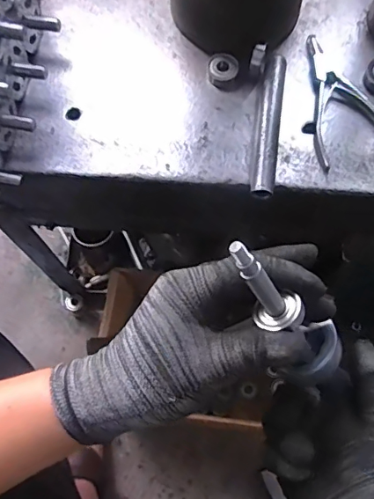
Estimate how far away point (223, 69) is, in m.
0.466
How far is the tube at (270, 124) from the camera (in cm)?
45.3
